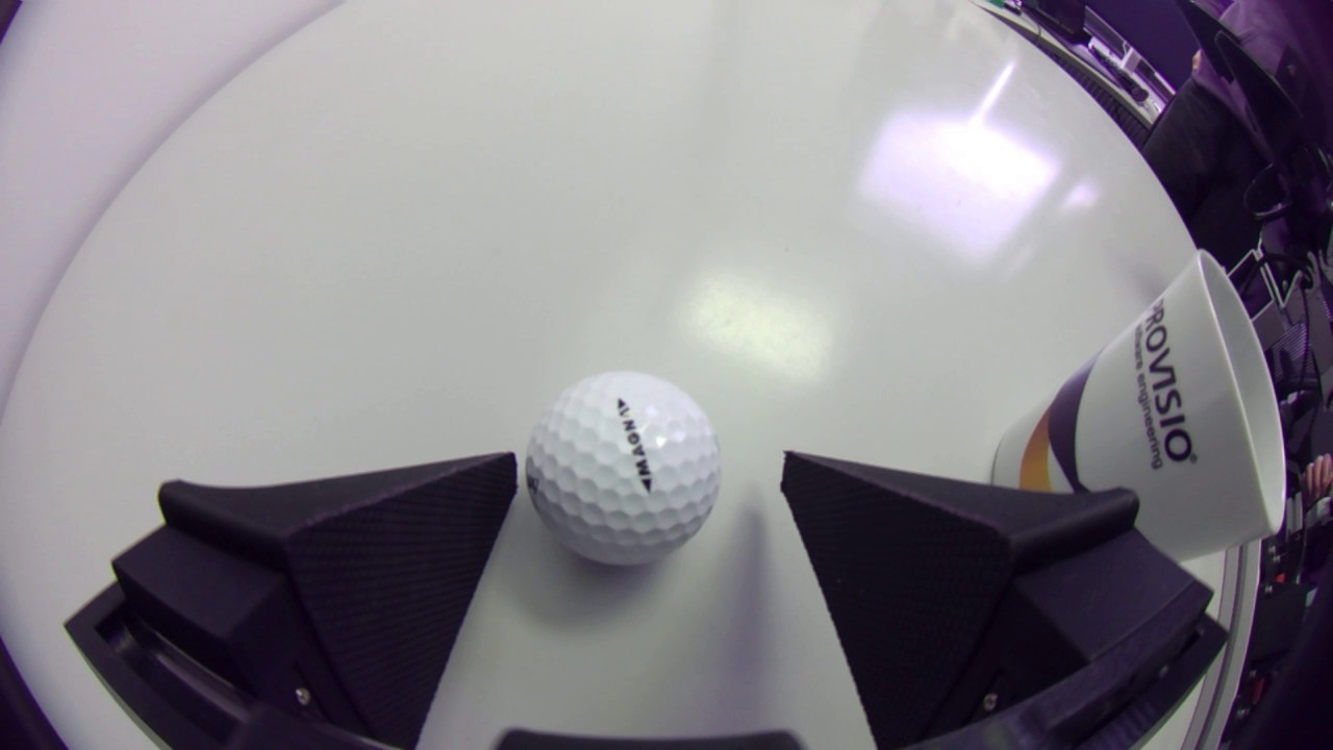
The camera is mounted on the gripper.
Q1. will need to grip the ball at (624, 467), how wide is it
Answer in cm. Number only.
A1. 4.0

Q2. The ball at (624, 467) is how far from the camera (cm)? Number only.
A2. 8.5

